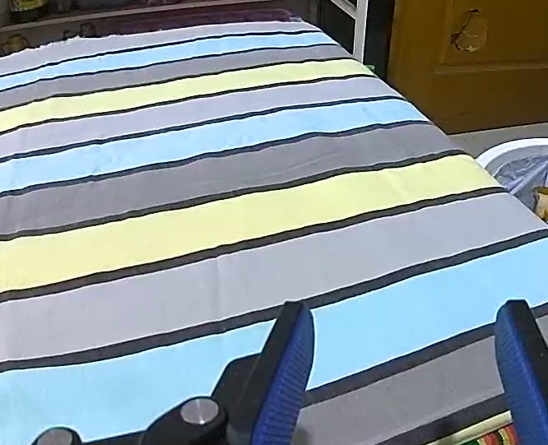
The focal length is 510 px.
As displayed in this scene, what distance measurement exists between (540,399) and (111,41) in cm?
58.8

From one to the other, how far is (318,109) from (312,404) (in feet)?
0.89

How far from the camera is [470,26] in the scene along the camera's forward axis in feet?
3.95

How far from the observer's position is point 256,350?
0.732 feet

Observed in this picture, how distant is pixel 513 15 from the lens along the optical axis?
3.978 feet

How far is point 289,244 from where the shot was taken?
0.916 feet

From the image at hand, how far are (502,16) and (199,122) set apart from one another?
116.4cm

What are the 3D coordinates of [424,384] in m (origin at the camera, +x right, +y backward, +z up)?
(0.060, -0.199, -0.069)

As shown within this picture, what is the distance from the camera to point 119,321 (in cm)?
23.9

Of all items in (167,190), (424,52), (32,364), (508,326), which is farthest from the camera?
(424,52)

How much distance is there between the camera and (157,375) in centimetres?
21.3

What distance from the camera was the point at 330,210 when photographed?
30.2cm

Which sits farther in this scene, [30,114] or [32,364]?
[30,114]

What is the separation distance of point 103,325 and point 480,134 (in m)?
1.40

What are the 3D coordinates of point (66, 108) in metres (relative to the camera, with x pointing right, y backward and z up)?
(-0.194, -0.426, 0.096)

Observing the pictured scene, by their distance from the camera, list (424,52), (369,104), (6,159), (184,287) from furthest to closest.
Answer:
(424,52), (369,104), (6,159), (184,287)

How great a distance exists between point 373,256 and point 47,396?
18.1 centimetres

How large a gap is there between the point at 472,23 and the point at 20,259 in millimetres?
1276

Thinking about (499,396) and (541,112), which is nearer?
(499,396)

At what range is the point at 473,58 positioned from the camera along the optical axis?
4.172 feet

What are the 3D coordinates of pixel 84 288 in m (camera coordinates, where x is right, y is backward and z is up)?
(-0.103, -0.257, -0.036)

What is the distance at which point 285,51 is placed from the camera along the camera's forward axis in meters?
0.53

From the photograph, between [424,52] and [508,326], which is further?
[424,52]
